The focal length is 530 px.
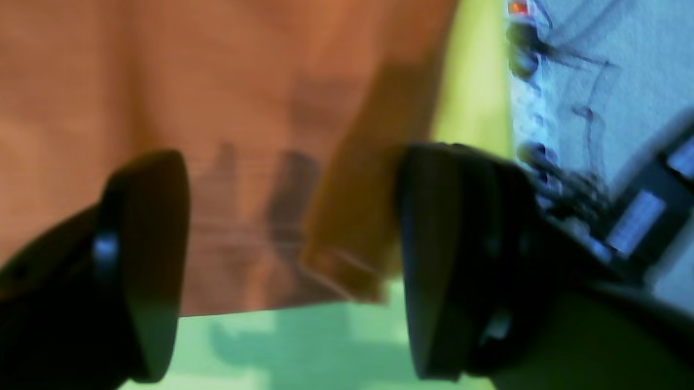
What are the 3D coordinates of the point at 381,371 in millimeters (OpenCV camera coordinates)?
(11, 61, 184)

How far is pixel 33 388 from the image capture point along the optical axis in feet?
0.224

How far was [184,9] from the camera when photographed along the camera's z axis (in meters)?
0.157

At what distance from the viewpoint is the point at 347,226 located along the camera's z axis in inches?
6.67

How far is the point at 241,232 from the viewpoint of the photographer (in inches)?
6.86

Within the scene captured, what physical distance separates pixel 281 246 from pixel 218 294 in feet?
0.097

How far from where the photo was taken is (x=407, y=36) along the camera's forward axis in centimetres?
15.4

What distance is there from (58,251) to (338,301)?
0.363ft

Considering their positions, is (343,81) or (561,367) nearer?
(561,367)

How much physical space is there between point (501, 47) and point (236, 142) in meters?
0.084

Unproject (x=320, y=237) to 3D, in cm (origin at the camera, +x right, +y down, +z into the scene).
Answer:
(-0.9, 1.4, 17.1)

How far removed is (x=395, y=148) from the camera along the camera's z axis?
0.532ft

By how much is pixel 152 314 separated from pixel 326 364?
0.105 metres

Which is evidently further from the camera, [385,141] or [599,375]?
[385,141]

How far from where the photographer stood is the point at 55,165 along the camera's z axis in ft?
0.568

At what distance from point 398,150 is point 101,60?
0.320 feet

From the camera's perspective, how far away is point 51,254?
77 millimetres

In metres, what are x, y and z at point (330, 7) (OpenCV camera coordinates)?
(-0.005, -0.054, 0.154)

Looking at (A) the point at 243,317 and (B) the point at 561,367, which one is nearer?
(B) the point at 561,367

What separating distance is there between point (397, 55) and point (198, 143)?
0.068m

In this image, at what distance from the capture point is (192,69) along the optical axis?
162mm
